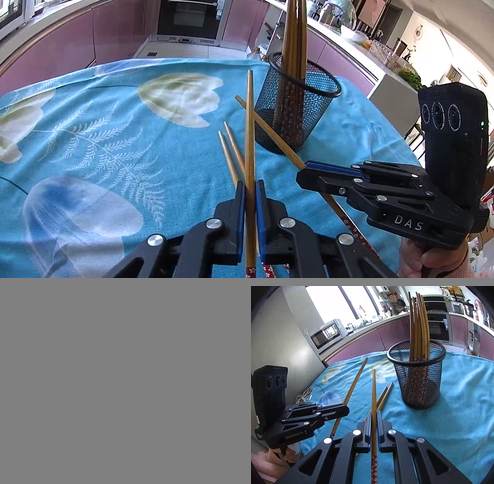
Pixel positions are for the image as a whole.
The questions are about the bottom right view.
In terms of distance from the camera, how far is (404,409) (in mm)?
163

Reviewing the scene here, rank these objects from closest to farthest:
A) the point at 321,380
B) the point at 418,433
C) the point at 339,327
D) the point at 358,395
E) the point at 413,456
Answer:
the point at 413,456
the point at 418,433
the point at 358,395
the point at 321,380
the point at 339,327

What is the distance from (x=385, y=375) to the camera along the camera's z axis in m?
0.256

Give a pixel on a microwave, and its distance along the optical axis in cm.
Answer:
(327, 333), 71.5 cm

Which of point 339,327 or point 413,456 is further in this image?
point 339,327

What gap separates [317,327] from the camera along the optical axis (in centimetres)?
86.6

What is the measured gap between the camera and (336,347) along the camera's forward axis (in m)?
0.683

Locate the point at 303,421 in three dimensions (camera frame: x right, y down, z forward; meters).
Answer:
(-0.091, 0.039, 0.094)

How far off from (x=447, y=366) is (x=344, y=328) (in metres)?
1.029

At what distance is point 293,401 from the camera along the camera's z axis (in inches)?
17.01

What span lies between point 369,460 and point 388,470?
0.036 meters

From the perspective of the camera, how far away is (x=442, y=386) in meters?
0.159

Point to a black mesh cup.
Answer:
(419, 377)

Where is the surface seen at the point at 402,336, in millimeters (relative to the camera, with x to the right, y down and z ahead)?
(514, -963, 1385)

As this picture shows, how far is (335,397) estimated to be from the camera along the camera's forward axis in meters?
0.279

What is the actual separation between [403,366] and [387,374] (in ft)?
0.485

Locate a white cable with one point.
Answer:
[303, 397]

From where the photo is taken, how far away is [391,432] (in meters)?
0.079

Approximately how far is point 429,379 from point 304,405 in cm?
21.3

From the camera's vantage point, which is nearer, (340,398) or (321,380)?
(340,398)

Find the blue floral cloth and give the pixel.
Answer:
[463, 407]
